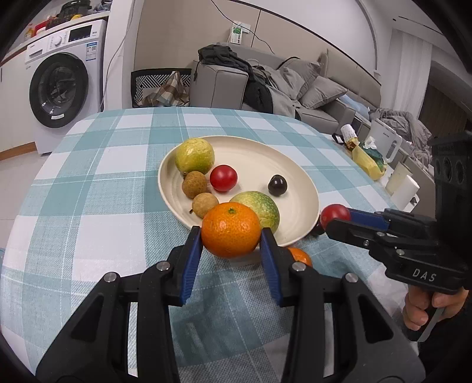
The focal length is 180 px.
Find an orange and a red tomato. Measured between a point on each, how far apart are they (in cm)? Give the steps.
Orange: pixel (230, 226), depth ≈ 10.4 cm
Red tomato: pixel (223, 177), depth ≈ 20.3 cm
Gap across the image ≈ 3.3 cm
Depth gap = 20.3 − 10.4 = 9.9 cm
Distance = √(gap across the image² + depth gap²) = √(3.3² + 9.9²) = 10.4 cm
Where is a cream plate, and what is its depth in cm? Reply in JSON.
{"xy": [254, 161], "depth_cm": 28.0}
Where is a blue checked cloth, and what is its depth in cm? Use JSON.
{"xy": [94, 214], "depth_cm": 15.3}
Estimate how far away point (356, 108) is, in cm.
151.3
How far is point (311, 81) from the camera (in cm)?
121.4
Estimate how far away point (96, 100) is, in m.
0.766
